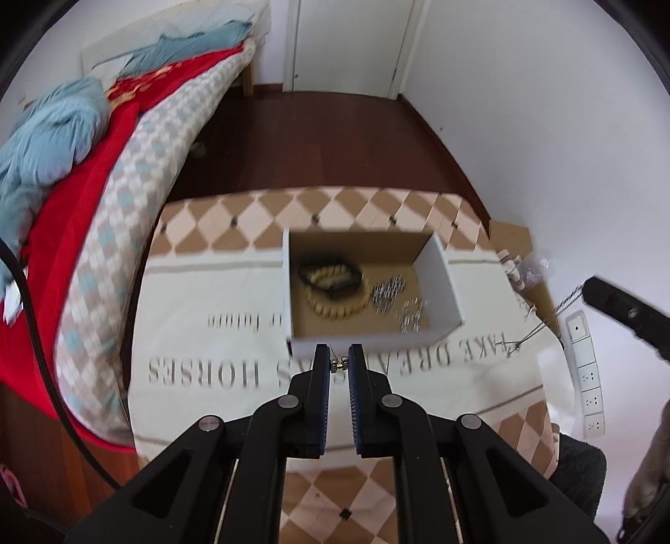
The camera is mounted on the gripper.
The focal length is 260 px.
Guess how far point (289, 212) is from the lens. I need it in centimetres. 37 cm.
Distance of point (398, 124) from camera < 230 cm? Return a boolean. True
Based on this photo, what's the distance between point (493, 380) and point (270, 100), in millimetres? 2024 mm.
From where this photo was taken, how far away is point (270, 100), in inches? 58 in.
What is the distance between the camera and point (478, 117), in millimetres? 942 mm.
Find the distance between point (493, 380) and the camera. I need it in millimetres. 286 mm.
